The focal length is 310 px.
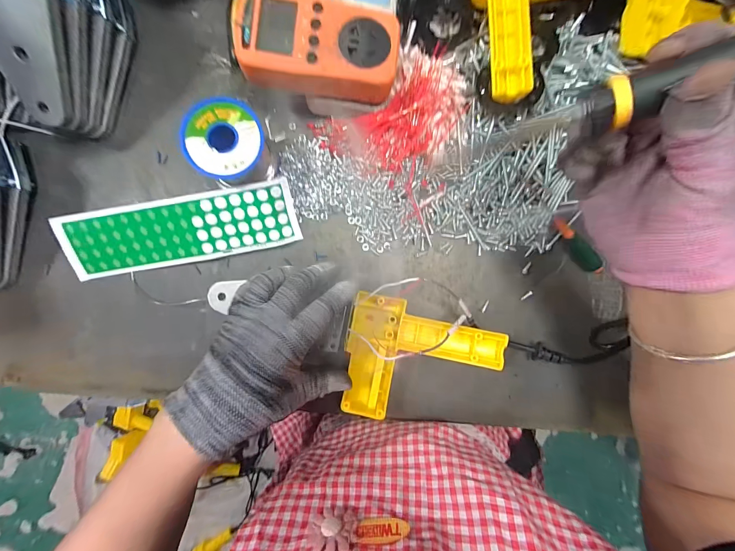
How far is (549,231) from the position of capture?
0.329m

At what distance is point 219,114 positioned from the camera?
254mm

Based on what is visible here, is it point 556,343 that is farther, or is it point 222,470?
point 222,470

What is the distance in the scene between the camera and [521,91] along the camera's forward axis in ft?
0.890

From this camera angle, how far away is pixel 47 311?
0.311 m

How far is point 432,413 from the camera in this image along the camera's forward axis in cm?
32.8

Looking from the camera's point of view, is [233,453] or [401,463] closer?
[401,463]

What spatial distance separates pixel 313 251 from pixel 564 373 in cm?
30.2

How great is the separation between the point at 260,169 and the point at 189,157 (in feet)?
0.199

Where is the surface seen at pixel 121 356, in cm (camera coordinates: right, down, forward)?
(-25.2, 8.3, 31.7)

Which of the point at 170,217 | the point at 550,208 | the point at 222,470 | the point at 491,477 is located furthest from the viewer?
the point at 222,470

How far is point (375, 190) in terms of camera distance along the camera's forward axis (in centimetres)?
31.2

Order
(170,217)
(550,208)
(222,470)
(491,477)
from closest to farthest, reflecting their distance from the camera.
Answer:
(491,477) < (170,217) < (550,208) < (222,470)

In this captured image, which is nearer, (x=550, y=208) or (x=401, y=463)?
(x=401, y=463)

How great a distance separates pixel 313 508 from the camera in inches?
9.55

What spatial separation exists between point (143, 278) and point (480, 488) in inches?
14.05

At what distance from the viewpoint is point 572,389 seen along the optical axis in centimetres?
33.7

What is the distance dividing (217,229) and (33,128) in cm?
19.5

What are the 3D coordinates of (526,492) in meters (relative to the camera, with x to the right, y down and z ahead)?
(0.125, 0.171, 0.243)

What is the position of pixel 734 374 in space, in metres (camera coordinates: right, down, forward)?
(0.247, 0.067, 0.208)

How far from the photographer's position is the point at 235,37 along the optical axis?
0.242 metres

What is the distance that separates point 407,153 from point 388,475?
292 mm

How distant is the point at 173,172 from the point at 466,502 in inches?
15.57
